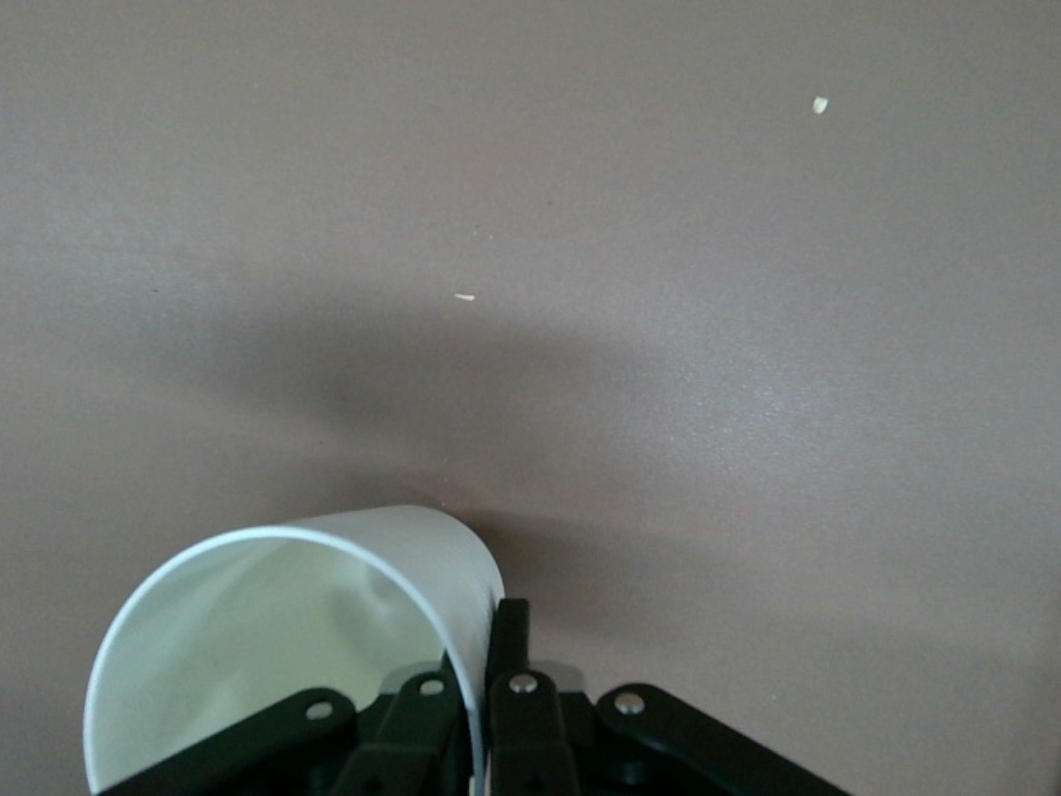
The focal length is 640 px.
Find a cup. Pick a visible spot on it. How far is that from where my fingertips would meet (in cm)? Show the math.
Where the fingertips would meet: at (492, 634), depth ≈ 16.4 cm
Cup: at (259, 614), depth ≈ 17.3 cm
Ahead = object depth − fingertip depth = 17.3 − 16.4 = 0.9 cm
Right of the fingertips ≈ -6.4 cm
Down from the fingertips ≈ -0.2 cm
Total distance = √(ahead² + right² + down²) = √(0.9² + (-6.4)² + (-0.2)²) = 6.5 cm
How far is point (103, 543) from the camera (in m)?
0.214
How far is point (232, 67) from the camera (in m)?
0.207
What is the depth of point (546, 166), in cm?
20.3
